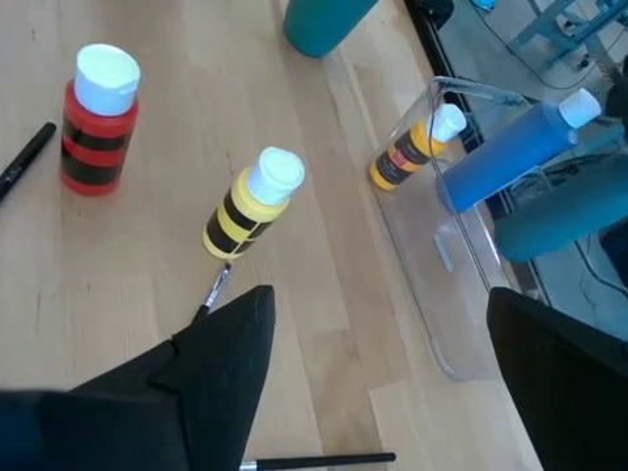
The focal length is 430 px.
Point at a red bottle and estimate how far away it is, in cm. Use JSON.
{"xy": [101, 118], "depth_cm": 21.1}
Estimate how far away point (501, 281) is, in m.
0.461
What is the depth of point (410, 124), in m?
0.374
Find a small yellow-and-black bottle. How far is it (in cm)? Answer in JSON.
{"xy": [414, 149], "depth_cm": 37.2}
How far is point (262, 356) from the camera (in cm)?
9.4
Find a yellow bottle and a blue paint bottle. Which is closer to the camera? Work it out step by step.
Yellow bottle: at (254, 203), depth ≈ 24.3 cm
Blue paint bottle: at (514, 148), depth ≈ 39.6 cm
Compare the depths: 24.3 < 39.6
Answer: yellow bottle
